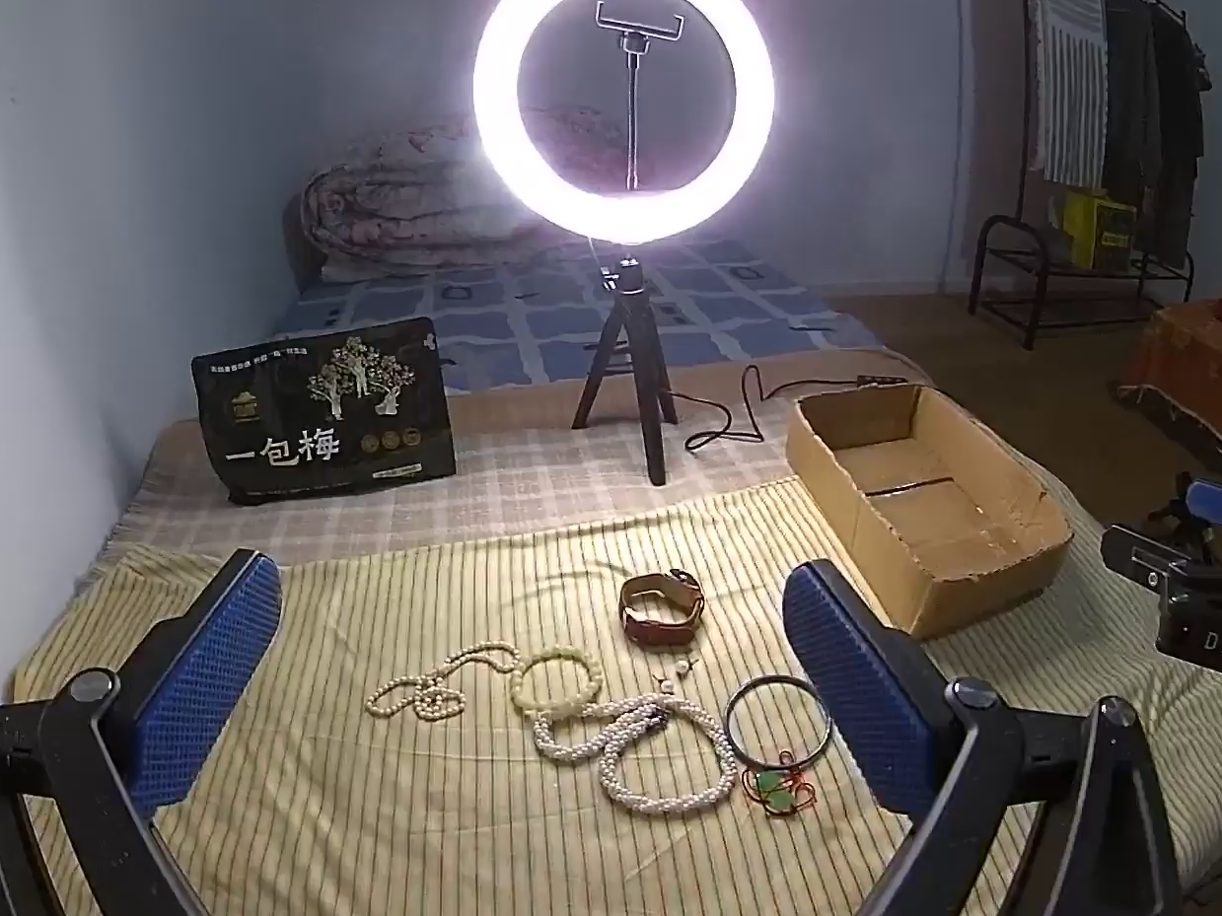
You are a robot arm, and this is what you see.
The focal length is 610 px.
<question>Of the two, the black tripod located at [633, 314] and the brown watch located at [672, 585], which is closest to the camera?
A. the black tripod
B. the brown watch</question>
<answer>B</answer>
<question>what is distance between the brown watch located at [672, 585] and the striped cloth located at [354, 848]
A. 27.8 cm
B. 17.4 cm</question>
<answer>A</answer>
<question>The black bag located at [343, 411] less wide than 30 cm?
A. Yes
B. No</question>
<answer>A</answer>
